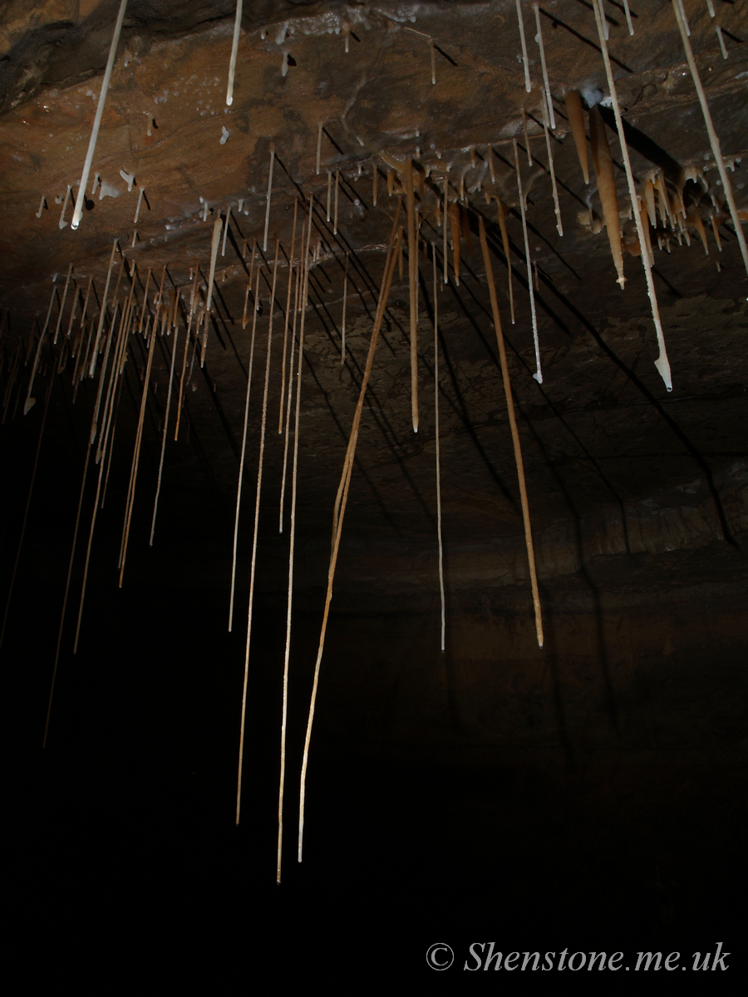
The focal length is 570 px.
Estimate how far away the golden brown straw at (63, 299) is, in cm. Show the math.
Opposite edges: (71, 263), (54, 344)
Physical size ≈ 38.0 cm
Apparent size = sqrt((71 - 54)^2 + (344 - 263)^2) = 83 px
Distance = focal length * physical size / apparent size = 570 * 38.0 / 83 = 261.0 cm
